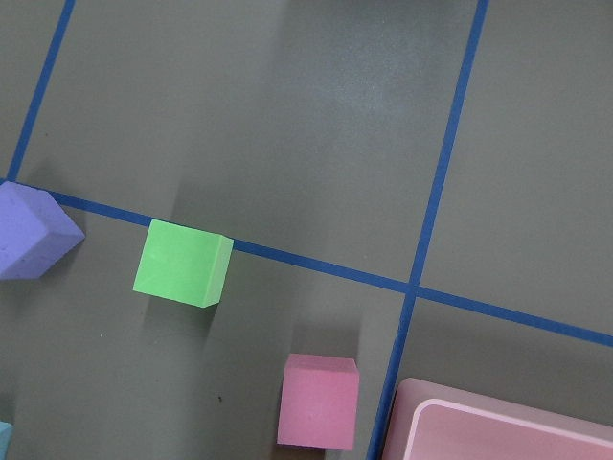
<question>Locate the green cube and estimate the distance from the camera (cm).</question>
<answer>(181,264), 36.0cm</answer>
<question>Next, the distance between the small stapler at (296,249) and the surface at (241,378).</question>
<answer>not visible</answer>
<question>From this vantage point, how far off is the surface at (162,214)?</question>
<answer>approx. 42.5cm</answer>
